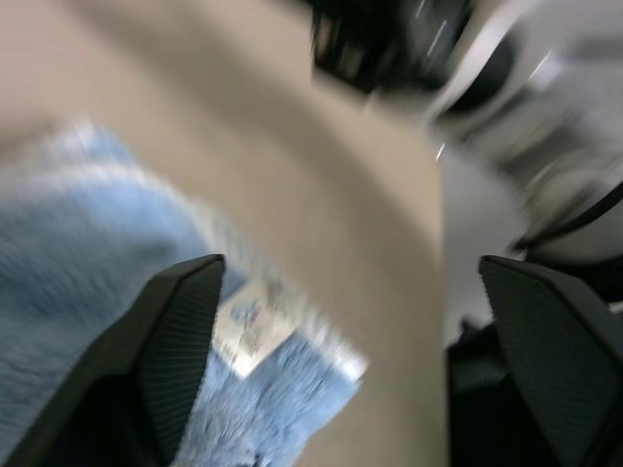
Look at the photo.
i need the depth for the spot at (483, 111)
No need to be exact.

0.18 m.

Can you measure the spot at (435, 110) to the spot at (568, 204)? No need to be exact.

0.11 m.

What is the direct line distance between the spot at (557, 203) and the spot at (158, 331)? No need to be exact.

0.23 m.

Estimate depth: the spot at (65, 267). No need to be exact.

0.12 m.

